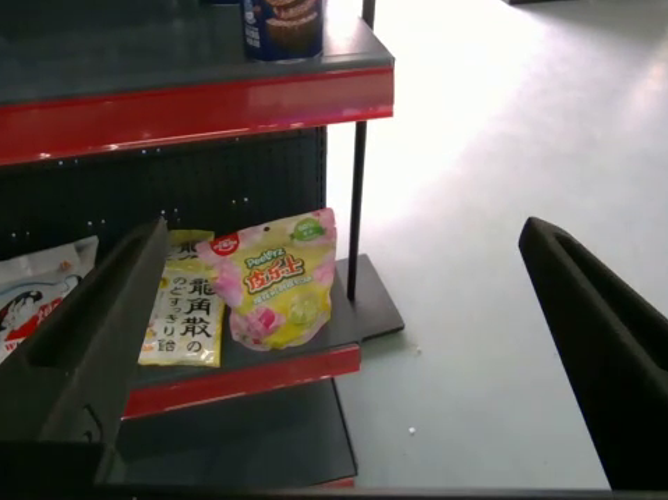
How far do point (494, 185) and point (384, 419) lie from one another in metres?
1.130

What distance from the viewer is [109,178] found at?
734 mm

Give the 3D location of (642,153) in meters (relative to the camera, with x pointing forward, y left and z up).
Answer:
(2.168, -1.403, 0.440)

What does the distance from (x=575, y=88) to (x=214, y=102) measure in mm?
2655

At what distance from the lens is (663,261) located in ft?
5.777

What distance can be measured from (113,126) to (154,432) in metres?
0.811

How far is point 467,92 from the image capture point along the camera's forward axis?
2393mm

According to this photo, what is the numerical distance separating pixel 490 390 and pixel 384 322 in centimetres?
34.6

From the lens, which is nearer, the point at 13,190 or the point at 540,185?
the point at 13,190

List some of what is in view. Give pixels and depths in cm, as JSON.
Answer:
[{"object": "green-pink snack bag", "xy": [274, 277], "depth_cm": 59.4}, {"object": "white bag", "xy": [28, 283], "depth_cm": 66.3}, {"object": "yellow bag", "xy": [181, 312], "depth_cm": 67.6}]

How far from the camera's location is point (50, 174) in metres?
0.701

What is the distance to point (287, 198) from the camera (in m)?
0.853

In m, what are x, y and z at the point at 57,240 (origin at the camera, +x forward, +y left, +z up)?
(0.773, 0.485, 0.017)

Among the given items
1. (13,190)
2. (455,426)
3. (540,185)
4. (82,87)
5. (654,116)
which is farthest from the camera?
(654,116)

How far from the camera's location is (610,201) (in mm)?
1951

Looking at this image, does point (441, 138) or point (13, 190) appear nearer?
point (13, 190)

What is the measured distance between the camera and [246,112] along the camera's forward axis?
34.9 centimetres

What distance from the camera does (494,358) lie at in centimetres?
137.1
